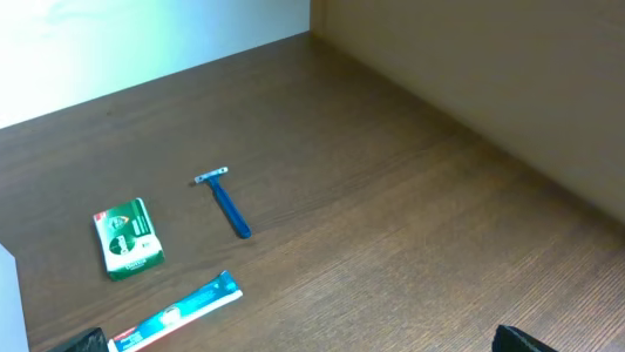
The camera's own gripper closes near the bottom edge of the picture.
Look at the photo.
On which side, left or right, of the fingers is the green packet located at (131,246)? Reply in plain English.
I'm going with left.
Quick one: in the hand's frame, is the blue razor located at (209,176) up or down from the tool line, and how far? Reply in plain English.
The gripper's vertical error to the blue razor located at (209,176), expressed in its own frame, is 0.096 m down.
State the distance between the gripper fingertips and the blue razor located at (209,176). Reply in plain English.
0.425 m, roughly.
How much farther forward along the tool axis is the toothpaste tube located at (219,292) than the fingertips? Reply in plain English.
That'd be 0.242 m.
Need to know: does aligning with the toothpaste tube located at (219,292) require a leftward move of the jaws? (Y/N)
Y
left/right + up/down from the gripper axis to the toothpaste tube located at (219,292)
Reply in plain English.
Go 0.073 m to the left and 0.164 m down.
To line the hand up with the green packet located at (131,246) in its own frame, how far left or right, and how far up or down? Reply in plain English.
To center the green packet located at (131,246) on the tool axis, the gripper moves 0.170 m to the left and 0.131 m down.
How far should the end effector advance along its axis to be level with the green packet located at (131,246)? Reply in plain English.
Around 0.277 m to go.
